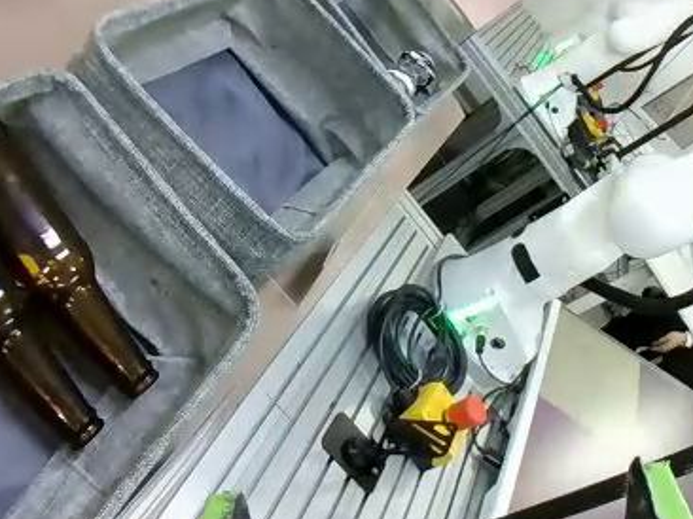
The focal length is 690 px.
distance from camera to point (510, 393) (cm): 102
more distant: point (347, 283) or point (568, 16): point (568, 16)
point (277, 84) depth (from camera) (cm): 70
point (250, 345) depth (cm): 54
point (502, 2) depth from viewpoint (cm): 219
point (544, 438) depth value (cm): 94
